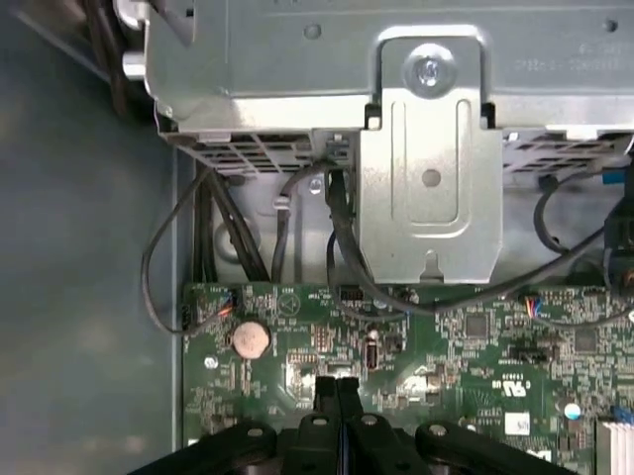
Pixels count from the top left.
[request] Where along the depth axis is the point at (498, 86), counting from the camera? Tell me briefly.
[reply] About 133 mm.
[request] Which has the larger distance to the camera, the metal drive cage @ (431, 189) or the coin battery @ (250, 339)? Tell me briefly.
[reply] That's the coin battery.
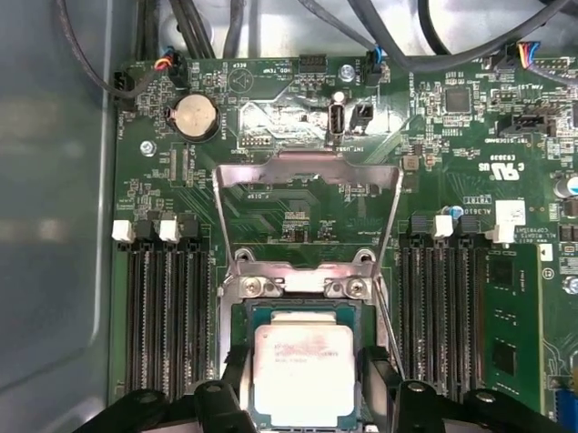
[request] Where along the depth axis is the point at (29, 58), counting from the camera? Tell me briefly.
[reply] About 121 mm.
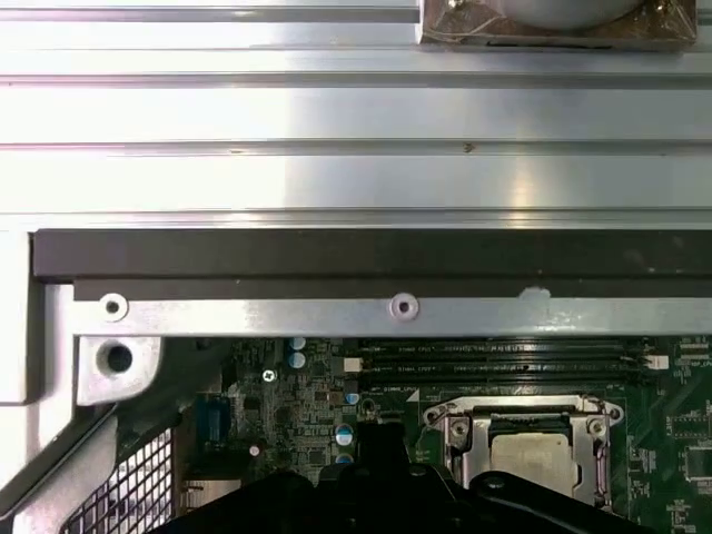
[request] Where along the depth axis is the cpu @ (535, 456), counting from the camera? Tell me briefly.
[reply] About 214 mm.
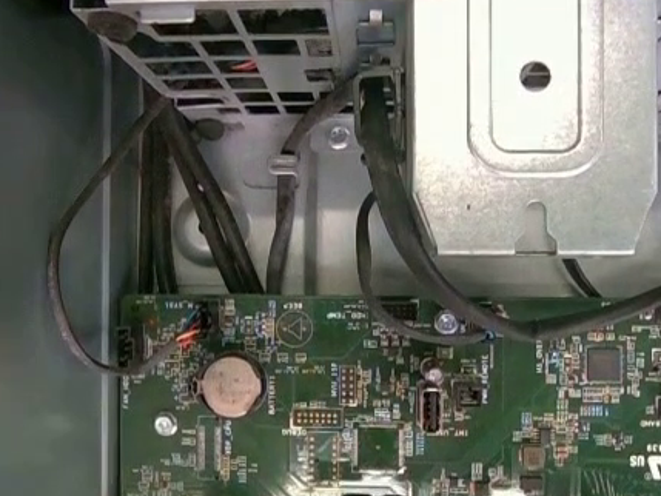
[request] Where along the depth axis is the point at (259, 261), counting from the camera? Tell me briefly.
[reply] About 223 mm.
